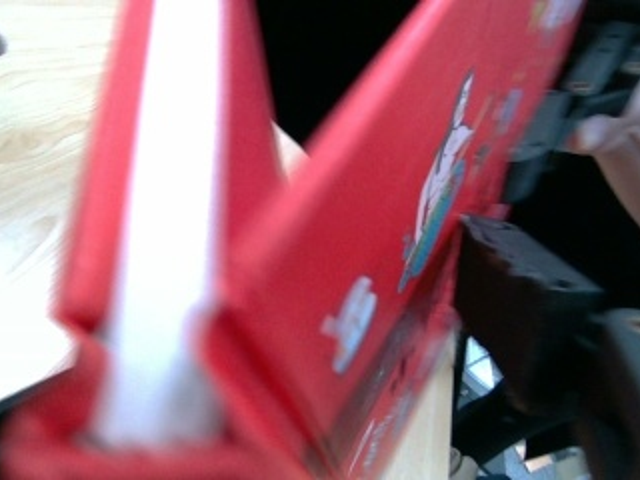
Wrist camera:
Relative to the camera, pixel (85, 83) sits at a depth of 38 cm.
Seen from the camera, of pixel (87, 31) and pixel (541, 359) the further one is pixel (87, 31).
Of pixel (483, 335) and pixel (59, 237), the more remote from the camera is pixel (59, 237).
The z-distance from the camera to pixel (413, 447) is 35 cm.
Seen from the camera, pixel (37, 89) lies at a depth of 34 cm.
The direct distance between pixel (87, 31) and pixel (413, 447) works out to 49 cm.
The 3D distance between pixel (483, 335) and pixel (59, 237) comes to 27 cm.
